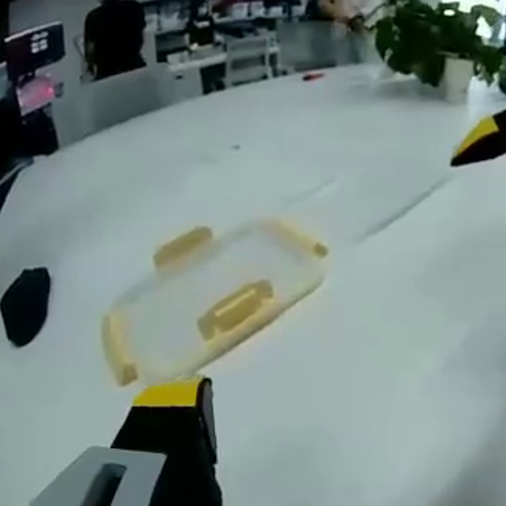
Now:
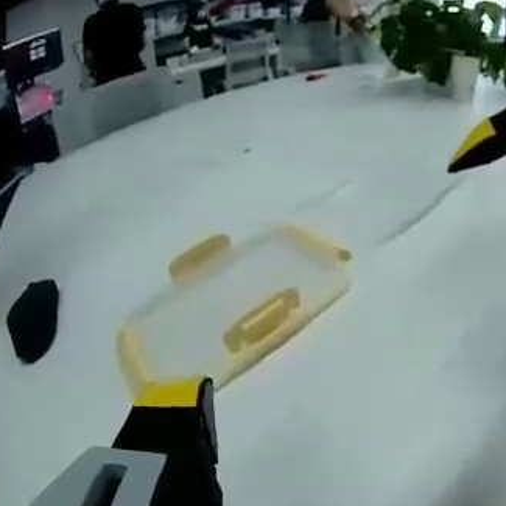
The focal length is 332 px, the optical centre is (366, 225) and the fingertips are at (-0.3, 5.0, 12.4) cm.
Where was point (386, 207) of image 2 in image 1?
[369, 205]
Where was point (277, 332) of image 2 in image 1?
[250, 320]
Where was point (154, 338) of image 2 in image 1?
[138, 325]
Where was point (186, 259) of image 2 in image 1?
[170, 249]
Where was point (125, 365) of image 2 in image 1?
[109, 349]
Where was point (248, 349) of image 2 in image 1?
[221, 336]
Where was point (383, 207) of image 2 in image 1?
[366, 205]
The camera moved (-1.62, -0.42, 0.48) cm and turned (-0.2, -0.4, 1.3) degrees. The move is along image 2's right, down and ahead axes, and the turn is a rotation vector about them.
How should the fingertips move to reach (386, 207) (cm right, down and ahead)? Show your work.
Same point in image 1: (369, 205)
Lens distortion: small
Corrected for the turn = (369, 205) rotated by (0.2, 0.4, -1.3) degrees = (371, 204)
Disparity in x = 371 - 386 = -15 px
Pixels from centre = 371 - 366 = 5 px
Depth = (focal length · move right - pixels from centre · move ahead) / disparity = (332 · (-1.62) - 5 · 0.48) / (-15) = (-537.84 - 2.4) / (-15) = -540.24 / (-15) = 36.0 cm
Right of the camera = (x - centre x) · depth / focal length = (386 - 366) · 36.0 / 332 = 2.2 cm
Down from the camera = (y - centre y) · depth / focal length = (207 - 225) · 36.0 / 332 = -2.0 cm
From the fingertips = (right, down, depth) - fingertips = (2.2, -2.0, 36.0) - (-0.3, 5.0, 12.4) = (2.5, -7.0, 23.6) cm
Between the fingers? no
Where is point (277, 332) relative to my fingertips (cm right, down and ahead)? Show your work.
Same point in image 1: (250, 320)
Lens distortion: too large to triangulate
Depth by eye ≈ 20.4 cm
Right of the camera ≈ -5.8 cm
Down from the camera ≈ 7.0 cm
From the fingertips = (right, down, depth) - fingertips = (-5.8, 7.0, 20.4) - (-0.3, 5.0, 12.4) = (-5.5, 2.0, 8.0) cm
Between the fingers? no
